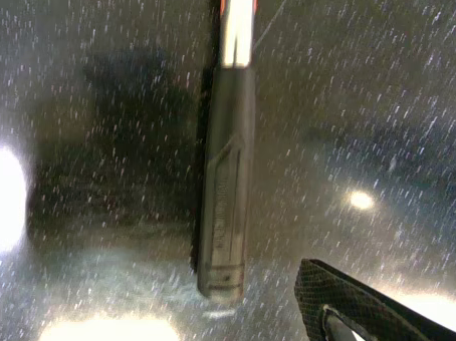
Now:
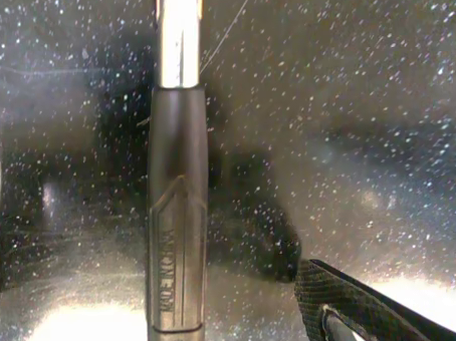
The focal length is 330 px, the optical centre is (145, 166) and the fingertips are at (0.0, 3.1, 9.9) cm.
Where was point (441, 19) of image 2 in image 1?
[432, 16]
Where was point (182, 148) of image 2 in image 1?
[237, 112]
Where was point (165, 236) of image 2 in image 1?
[220, 184]
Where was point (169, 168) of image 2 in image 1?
[228, 128]
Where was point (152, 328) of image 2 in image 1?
[203, 265]
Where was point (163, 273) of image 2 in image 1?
[216, 217]
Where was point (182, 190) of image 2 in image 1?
[236, 146]
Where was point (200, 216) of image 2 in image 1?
[248, 170]
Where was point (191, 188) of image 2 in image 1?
[243, 145]
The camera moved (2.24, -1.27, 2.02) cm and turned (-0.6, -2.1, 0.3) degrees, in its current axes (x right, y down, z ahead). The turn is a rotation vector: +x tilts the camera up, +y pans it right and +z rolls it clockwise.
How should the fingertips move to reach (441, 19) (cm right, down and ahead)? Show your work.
Same point in image 1: (432, 16)
Lens distortion: small
Without the rotation = (432, 16) rotated by (0.6, 2.1, -0.3) degrees = (455, 5)
Disparity in x = 455 - 441 = 14 px
Pixels from centre = 455 - 145 = 310 px
Depth = (focal length * move right - pixels from centre * move ahead) / disparity = (330 * 2.24 - 310 * 2.02) / 14 = (739.2 - 626.2) / 14 = 113 / 14 = 8.1 cm
Right of the camera = (x - centre x) * depth / focal length = (441 - 145) * 8.1 / 330 = 7.3 cm
Down from the camera = (y - centre y) * depth / focal length = (19 - 166) * 8.1 / 330 = -3.6 cm
Offset = (right, down, depth) - fingertips = (7.3, -3.6, 8.1) - (0.0, 3.1, 9.9) = (7.3, -6.7, -1.8) cm
Between the fingers? no
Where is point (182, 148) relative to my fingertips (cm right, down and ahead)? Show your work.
Same point in image 1: (237, 112)
Lens distortion: small
Without the rotation = (237, 112) rotated by (0.6, 2.1, -0.3) degrees = (250, 107)
Disparity in x = 250 - 182 = 68 px
Pixels from centre = 250 - 145 = 105 px
Depth = (focal length * move right - pixels from centre * move ahead) / disparity = (330 * 2.24 - 105 * 2.02) / 68 = (739.2 - 212.1) / 68 = 527.1 / 68 = 7.8 cm
Right of the camera = (x - centre x) * depth / focal length = (182 - 145) * 7.8 / 330 = 0.9 cm
Down from the camera = (y - centre y) * depth / focal length = (148 - 166) * 7.8 / 330 = -0.4 cm
Offset = (right, down, depth) - fingertips = (0.9, -0.4, 7.8) - (0.0, 3.1, 9.9) = (0.9, -3.5, -2.1) cm
Between the fingers? no
